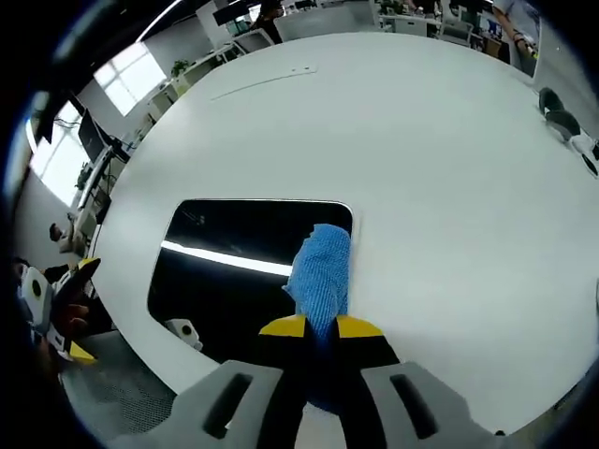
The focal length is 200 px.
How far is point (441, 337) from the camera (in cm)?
10.2
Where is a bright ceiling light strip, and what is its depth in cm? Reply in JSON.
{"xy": [267, 267], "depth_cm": 15.2}
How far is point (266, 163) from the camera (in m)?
0.211
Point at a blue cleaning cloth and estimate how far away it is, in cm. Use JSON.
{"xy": [316, 285], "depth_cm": 10.0}
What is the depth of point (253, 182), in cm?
20.1
